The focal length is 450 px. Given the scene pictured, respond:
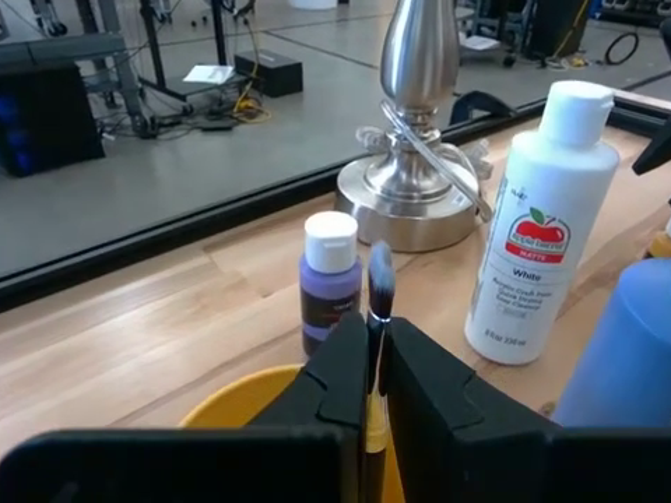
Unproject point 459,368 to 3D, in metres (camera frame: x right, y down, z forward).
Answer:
(0.021, 0.020, 0.077)

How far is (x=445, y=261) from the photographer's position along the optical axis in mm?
368

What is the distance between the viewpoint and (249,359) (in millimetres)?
282

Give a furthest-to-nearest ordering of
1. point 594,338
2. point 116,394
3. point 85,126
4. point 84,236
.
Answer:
point 85,126 > point 84,236 > point 116,394 > point 594,338

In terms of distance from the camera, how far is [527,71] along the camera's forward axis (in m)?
3.702

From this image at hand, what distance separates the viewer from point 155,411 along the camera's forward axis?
0.251m

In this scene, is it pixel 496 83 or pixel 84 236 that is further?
pixel 496 83

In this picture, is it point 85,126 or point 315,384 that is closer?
point 315,384

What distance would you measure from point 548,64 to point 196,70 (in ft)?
9.564

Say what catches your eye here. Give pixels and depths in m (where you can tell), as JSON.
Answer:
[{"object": "yellow round container", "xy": [248, 397], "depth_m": 0.140}, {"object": "thin paintbrush", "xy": [379, 287]}]

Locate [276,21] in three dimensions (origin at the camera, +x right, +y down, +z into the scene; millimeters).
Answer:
(-659, -2545, 5010)

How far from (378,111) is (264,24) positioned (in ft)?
8.736

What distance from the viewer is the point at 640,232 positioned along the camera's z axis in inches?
16.04

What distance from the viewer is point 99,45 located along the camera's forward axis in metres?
2.391

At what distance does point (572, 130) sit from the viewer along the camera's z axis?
20.5 centimetres

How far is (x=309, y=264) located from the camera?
0.233 metres

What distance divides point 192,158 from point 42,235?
84.8 cm

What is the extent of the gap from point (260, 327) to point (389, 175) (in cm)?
17.0
